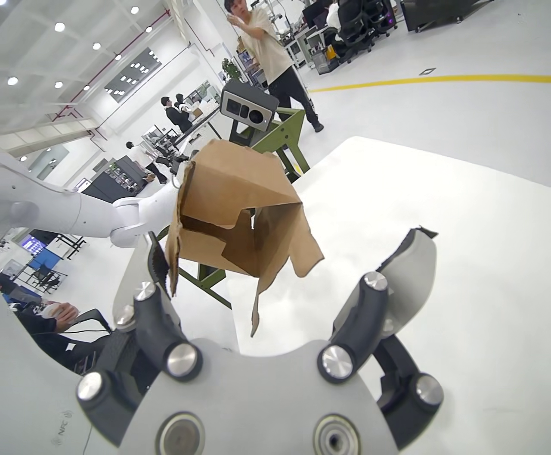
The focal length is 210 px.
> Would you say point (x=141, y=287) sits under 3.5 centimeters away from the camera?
Nope
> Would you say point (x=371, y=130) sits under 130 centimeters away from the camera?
Nope
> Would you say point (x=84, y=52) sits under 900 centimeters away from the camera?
Yep
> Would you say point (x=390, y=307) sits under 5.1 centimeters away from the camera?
Nope
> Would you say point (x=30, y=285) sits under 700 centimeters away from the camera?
Yep
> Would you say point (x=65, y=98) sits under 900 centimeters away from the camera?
Yep
